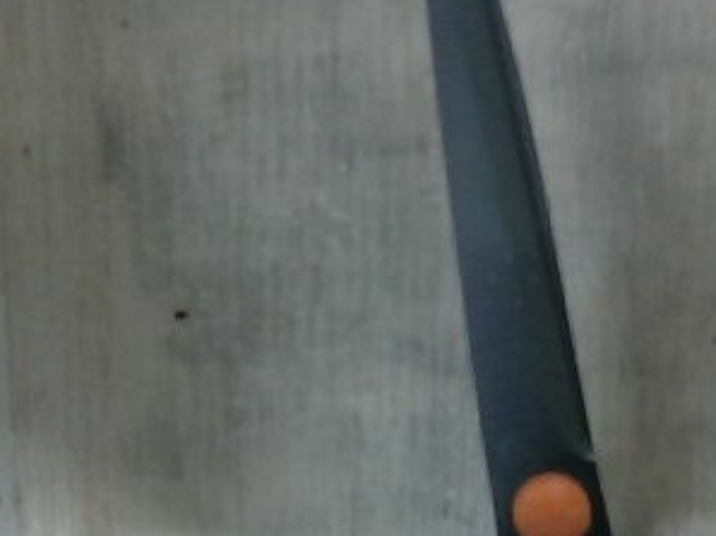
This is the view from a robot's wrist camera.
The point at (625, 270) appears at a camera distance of 5.9 in.
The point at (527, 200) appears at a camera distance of 5.5 in.
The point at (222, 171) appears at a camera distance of 6.1 in.
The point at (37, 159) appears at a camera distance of 6.2 in.
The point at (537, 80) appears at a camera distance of 5.9 in.
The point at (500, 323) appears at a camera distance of 5.4 in.
